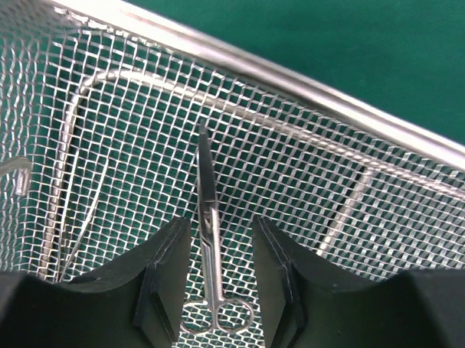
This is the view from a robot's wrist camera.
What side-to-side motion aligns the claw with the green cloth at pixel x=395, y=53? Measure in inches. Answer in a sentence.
The off-center distance of the green cloth at pixel x=395, y=53 from the gripper centerline is 3.2 in right.
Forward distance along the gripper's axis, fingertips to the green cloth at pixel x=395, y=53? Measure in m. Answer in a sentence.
The fingertips would draw level with the green cloth at pixel x=395, y=53 after a forward move of 0.047 m.
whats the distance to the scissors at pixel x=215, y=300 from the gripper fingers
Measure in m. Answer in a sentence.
Measured from the fingertips, the scissors at pixel x=215, y=300 is 0.061 m away.
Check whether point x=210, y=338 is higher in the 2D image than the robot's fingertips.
No.
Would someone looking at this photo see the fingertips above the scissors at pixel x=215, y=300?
Yes.
